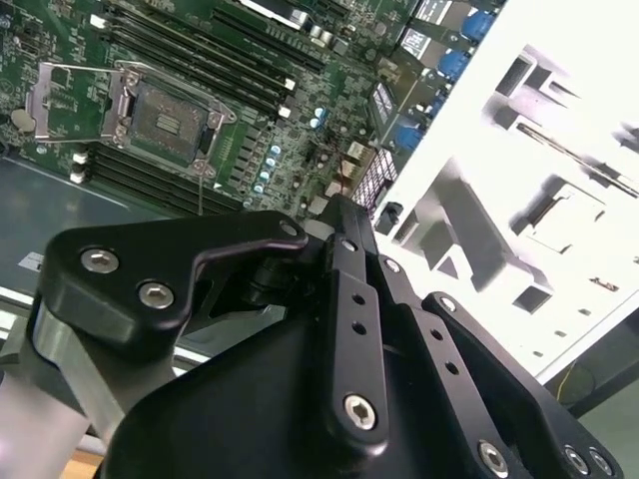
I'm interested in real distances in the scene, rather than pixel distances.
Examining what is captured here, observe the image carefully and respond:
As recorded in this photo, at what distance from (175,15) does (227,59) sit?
0.047 metres

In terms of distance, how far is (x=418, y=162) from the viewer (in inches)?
7.46

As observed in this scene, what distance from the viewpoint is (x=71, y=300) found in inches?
2.59

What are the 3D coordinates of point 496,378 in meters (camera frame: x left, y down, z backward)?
(-0.044, 0.035, -0.096)

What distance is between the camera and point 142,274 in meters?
0.073

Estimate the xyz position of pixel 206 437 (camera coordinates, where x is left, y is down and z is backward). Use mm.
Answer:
(16, 29, -56)

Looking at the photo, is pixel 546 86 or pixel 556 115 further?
pixel 556 115

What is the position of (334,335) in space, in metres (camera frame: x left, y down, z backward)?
(-0.003, 0.019, -0.076)

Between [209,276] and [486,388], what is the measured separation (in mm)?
73

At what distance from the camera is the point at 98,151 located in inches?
13.74

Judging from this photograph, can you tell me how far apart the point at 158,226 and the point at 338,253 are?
0.049 meters

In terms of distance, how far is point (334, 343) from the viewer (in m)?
0.074

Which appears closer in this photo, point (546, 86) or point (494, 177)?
point (546, 86)

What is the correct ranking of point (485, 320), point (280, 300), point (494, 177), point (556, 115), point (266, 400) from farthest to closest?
point (485, 320), point (494, 177), point (556, 115), point (280, 300), point (266, 400)

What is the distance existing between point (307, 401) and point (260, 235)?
0.151 ft

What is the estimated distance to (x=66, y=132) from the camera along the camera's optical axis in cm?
34.5

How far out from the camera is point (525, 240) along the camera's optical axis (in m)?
0.400

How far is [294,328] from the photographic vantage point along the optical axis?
0.281 ft

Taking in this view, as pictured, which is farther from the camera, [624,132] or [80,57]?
[624,132]

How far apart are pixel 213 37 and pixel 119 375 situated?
297mm

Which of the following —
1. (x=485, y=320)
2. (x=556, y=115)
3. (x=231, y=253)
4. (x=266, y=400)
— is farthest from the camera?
(x=485, y=320)

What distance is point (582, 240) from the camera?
40.2 cm

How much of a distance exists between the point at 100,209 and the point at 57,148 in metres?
0.065
